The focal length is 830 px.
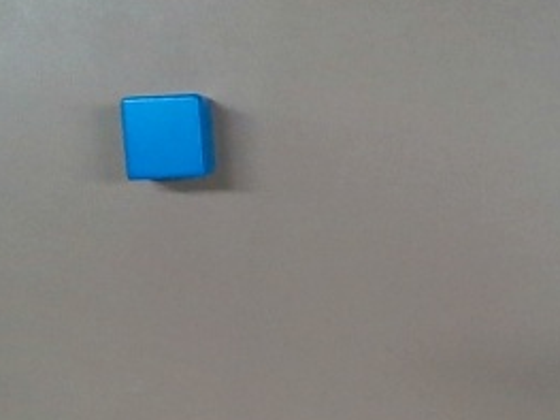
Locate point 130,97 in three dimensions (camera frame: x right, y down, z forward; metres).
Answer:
(-0.098, -0.073, 0.560)

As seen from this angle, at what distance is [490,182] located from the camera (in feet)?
1.804

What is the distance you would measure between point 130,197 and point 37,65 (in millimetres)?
105

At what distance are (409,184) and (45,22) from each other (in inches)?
10.32

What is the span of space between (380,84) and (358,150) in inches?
1.76

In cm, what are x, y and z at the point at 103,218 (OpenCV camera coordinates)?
(-12.0, 0.7, 56.8)

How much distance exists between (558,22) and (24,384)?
0.438 m

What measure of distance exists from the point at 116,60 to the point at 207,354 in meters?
0.207

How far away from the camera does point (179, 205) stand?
564 mm

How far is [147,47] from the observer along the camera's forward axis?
55.6 centimetres

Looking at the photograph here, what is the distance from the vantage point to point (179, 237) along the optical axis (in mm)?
566

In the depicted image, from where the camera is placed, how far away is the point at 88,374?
57.8 centimetres

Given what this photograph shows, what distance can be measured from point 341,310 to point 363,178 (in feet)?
0.299

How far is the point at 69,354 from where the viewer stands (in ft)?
1.895

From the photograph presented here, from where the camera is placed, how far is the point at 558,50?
53.9cm

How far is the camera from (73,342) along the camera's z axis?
0.576m

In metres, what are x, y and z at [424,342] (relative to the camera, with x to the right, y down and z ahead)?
(0.100, 0.092, 0.561)

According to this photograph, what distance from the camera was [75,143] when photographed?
565 millimetres
